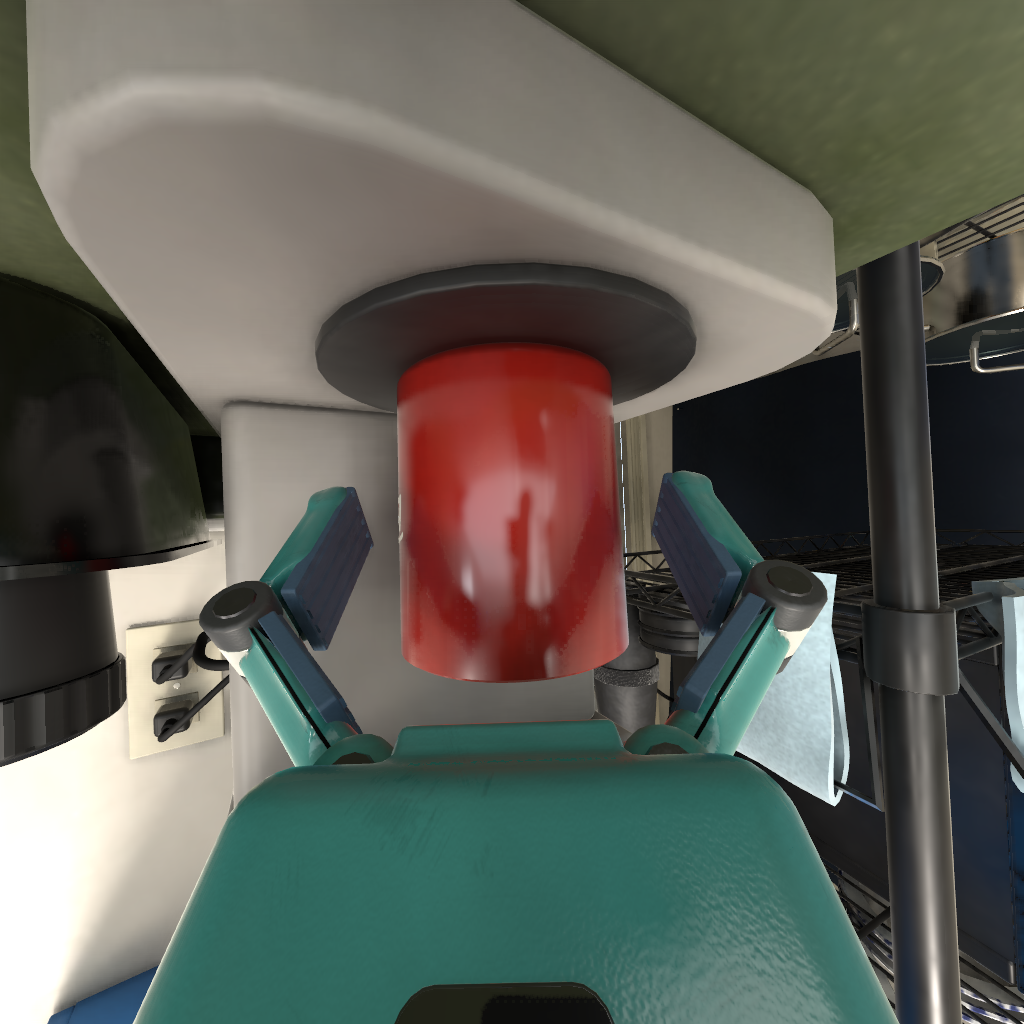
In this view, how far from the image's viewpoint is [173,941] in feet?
0.14

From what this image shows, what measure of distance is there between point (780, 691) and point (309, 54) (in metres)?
0.29

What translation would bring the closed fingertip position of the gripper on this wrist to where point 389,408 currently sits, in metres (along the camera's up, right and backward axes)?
(0.046, -0.055, -0.049)

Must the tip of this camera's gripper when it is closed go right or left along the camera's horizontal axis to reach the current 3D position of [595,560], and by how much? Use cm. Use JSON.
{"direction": "right", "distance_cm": 2.5}

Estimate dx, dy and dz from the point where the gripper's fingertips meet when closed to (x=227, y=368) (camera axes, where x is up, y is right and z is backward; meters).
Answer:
(0.049, -0.099, -0.008)

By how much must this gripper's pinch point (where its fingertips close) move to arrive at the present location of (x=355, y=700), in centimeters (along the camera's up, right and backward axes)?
(-9.1, -7.4, -5.8)

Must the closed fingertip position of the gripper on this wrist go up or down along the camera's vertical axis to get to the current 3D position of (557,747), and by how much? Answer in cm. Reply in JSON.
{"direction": "down", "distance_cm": 3.4}

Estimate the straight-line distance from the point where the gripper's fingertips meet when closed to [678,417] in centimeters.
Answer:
185.6

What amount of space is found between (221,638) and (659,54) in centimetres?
15.1

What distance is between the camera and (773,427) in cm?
133.9

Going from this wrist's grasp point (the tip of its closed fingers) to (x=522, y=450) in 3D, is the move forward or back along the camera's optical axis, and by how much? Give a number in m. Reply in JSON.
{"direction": "back", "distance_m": 0.022}

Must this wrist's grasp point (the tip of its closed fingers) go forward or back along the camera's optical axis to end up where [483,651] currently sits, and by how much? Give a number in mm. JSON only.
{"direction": "back", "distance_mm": 23}

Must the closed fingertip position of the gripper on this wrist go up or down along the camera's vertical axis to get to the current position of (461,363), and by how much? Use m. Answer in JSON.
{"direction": "up", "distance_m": 0.041}

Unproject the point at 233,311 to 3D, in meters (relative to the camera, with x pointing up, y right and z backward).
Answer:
(0.052, -0.072, -0.106)

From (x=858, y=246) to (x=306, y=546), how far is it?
0.693 ft

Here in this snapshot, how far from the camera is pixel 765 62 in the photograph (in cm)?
8.5

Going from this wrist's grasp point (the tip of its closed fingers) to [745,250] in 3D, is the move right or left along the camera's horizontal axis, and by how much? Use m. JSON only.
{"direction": "right", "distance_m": 0.058}

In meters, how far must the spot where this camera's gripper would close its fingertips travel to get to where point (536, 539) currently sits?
0.03

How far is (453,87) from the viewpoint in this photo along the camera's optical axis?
0.07 meters

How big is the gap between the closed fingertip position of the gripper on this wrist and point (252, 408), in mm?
128
